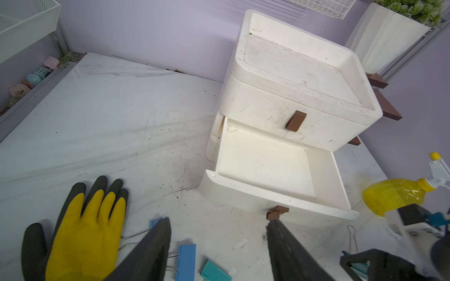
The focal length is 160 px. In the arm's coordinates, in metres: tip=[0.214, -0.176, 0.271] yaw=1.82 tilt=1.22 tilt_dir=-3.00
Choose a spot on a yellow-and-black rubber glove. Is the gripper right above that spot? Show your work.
Yellow-and-black rubber glove: at (80, 256)
Going straight down, the gripper lands at: (180, 267)
Error right in the picture ≈ -0.152 m
Error up in the picture ≈ 0.009 m
Picture right, in the arm's axes = (cos(yaw), sin(yaw)) = (cos(1.82), sin(1.82)) = (-0.247, 0.969)
Picture up, in the arm's axes = (-sin(yaw), cos(yaw)) = (-0.969, -0.247)
Move = error right × picture right + error up × picture up = -0.152 × (-0.247, 0.969) + 0.009 × (-0.969, -0.247) = (0.029, -0.150) m
New position = tip + move = (0.214, -0.176) + (0.029, -0.150) = (0.243, -0.326) m
Distance to move = √(0.029² + (-0.150)²) = 0.153 m
Lined up (within 0.02 m)? 0.153 ≥ 0.02, so no
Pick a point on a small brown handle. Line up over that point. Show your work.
Small brown handle: at (299, 116)
Going straight down, the gripper lands at: (180, 267)
Error right in the picture ≈ 0.150 m
Error up in the picture ≈ 0.183 m
Picture right, in the arm's axes = (cos(yaw), sin(yaw)) = (cos(1.82), sin(1.82)) = (-0.247, 0.969)
Picture up, in the arm's axes = (-sin(yaw), cos(yaw)) = (-0.969, -0.247)
Move = error right × picture right + error up × picture up = 0.150 × (-0.247, 0.969) + 0.183 × (-0.969, -0.247) = (-0.214, 0.100) m
New position = tip + move = (0.214, -0.176) + (-0.214, 0.100) = (0.000, -0.076) m
Distance to move = √((-0.214)² + 0.100²) = 0.236 m
Lined up already (within 0.02 m)? 0.236 ≥ 0.02, so no
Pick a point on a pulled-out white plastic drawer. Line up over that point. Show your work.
Pulled-out white plastic drawer: at (271, 171)
Going straight down, the gripper lands at: (180, 267)
Error right in the picture ≈ 0.162 m
Error up in the picture ≈ 0.157 m
Picture right, in the arm's axes = (cos(yaw), sin(yaw)) = (cos(1.82), sin(1.82)) = (-0.247, 0.969)
Picture up, in the arm's axes = (-sin(yaw), cos(yaw)) = (-0.969, -0.247)
Move = error right × picture right + error up × picture up = 0.162 × (-0.247, 0.969) + 0.157 × (-0.969, -0.247) = (-0.192, 0.118) m
New position = tip + move = (0.214, -0.176) + (-0.192, 0.118) = (0.022, -0.058) m
Distance to move = √((-0.192)² + 0.118²) = 0.225 m
Lined up already (within 0.02 m)? 0.225 ≥ 0.02, so no
